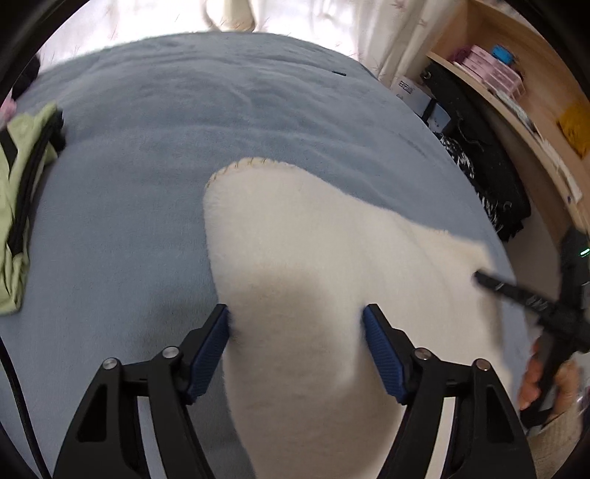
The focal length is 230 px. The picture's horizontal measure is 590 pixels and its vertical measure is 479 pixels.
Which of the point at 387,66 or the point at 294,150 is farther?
the point at 387,66

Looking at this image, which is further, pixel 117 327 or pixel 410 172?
pixel 410 172

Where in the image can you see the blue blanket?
[148,184]

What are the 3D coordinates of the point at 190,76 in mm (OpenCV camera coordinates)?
(-196, -335, 314)

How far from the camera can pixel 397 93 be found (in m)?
0.886

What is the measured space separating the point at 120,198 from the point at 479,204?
702mm

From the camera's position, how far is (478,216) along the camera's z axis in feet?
1.285

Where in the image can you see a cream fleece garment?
(313,240)

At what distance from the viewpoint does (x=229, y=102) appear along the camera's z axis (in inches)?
11.93

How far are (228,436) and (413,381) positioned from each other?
0.143m

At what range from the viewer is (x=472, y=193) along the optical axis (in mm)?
434

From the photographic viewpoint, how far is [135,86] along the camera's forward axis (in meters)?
0.267

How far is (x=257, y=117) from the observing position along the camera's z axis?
0.304 m

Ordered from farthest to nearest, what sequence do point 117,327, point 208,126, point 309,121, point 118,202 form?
point 309,121, point 208,126, point 118,202, point 117,327

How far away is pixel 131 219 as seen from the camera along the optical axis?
0.583 ft

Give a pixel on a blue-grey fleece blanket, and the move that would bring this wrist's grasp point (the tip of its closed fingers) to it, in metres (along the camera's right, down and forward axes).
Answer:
(148, 155), offset (-0.172, -0.148, 0.086)

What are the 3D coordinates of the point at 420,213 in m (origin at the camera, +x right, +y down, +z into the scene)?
(0.199, -0.056, 0.311)

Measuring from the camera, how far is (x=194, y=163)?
23.1 cm

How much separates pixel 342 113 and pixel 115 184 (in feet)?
1.310

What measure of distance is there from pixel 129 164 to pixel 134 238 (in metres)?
0.105
